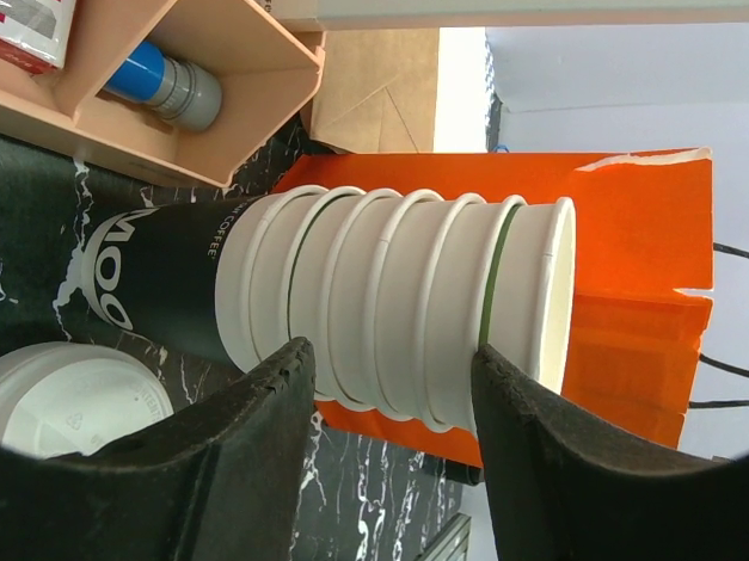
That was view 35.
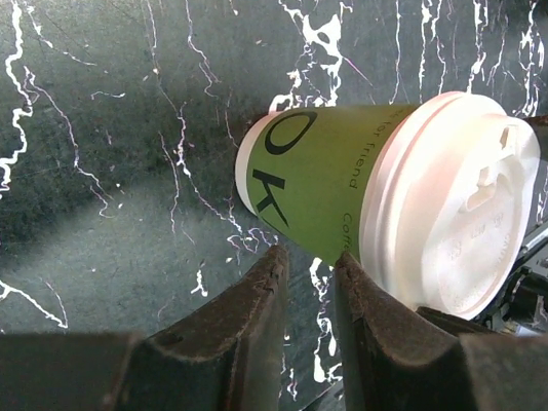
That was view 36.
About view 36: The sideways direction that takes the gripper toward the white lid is right.
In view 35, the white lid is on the left.
